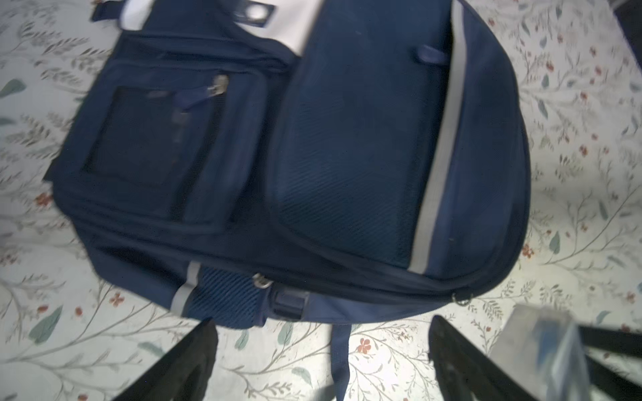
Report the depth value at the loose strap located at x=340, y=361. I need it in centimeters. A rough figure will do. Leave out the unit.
24
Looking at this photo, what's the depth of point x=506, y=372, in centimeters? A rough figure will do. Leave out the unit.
8
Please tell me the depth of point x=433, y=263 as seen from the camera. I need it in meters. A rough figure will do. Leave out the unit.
0.13
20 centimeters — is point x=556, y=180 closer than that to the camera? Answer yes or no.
No
